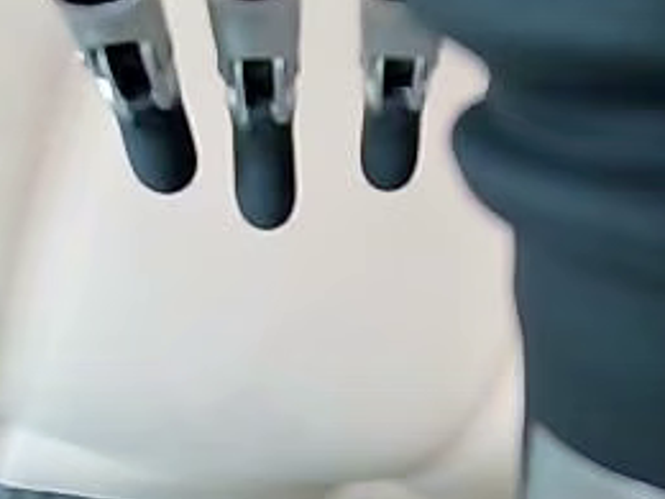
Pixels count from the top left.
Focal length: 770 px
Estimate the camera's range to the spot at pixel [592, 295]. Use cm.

6.1 centimeters

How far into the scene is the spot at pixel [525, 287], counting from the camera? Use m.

0.067 meters

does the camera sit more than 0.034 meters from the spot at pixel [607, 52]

Yes

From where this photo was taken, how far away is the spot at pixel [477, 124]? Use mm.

65 millimeters

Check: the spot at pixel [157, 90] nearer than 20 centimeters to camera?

Yes

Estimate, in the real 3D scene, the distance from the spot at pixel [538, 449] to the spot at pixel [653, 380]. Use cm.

1.4 centimeters

